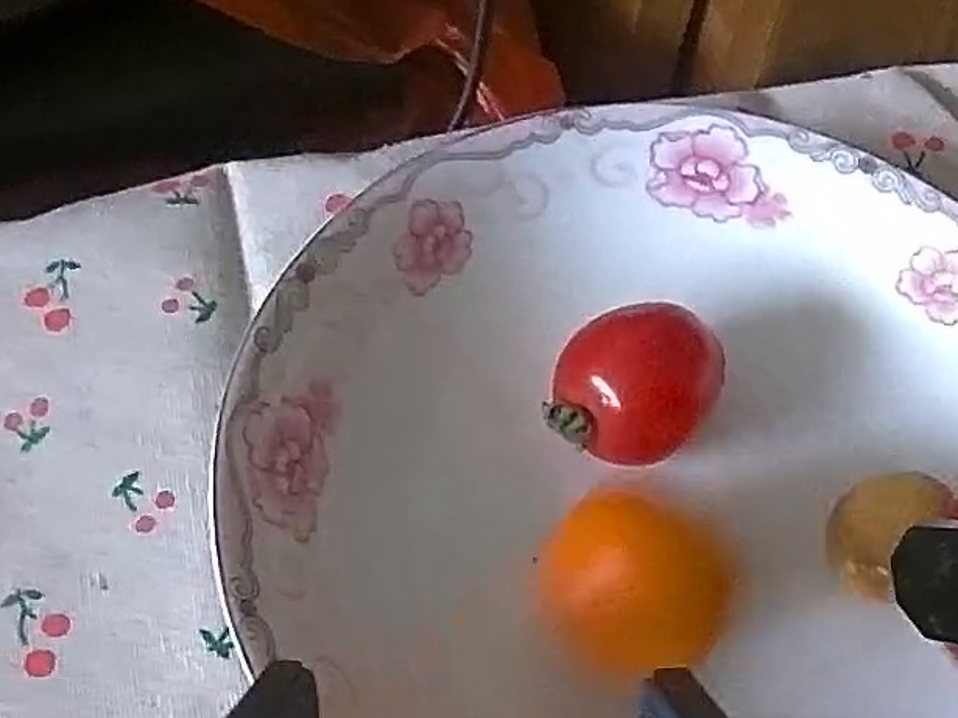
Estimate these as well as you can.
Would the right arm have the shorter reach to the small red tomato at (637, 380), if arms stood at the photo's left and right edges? yes
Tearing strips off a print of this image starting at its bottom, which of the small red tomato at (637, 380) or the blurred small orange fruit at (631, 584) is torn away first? the blurred small orange fruit
